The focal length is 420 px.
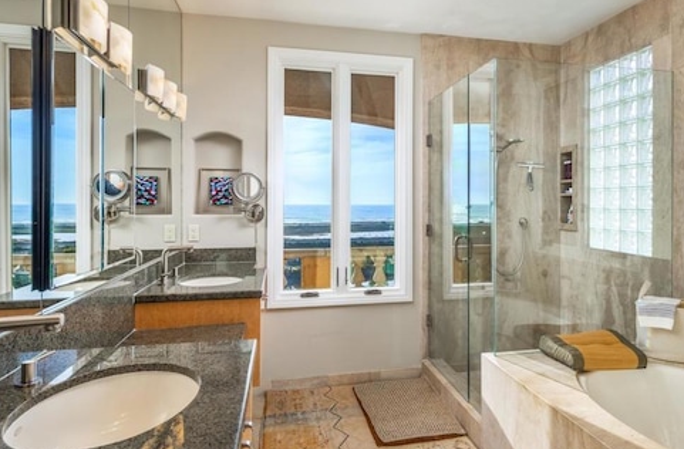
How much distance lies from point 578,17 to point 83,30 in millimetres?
2847

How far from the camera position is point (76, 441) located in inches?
41.9

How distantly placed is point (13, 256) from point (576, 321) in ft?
9.42

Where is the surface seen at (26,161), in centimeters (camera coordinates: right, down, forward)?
(-84, -17, 120)

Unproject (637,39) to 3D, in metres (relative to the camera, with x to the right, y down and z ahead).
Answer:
(1.86, -1.17, 2.48)

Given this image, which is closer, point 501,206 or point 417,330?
point 501,206

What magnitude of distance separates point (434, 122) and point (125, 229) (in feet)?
6.87

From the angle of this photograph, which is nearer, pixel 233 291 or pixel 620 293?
pixel 233 291

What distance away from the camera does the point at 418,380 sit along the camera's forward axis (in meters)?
3.02

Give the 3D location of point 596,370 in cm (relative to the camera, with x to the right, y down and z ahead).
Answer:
(121, 69, 190)

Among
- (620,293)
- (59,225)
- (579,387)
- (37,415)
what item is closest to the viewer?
(37,415)

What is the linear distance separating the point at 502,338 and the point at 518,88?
5.10 ft

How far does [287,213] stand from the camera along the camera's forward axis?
3.03 metres

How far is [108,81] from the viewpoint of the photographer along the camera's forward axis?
1819mm

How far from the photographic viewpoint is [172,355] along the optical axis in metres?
1.36

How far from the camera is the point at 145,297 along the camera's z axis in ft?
6.77

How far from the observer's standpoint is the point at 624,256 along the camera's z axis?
8.20 ft

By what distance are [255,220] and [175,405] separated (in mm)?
1805

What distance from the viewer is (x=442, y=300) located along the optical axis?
297 cm

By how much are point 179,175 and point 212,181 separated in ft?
0.67

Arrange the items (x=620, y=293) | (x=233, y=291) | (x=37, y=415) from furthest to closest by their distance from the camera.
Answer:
(x=620, y=293) → (x=233, y=291) → (x=37, y=415)

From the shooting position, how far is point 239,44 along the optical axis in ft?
9.55

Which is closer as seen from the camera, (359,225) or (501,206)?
(501,206)
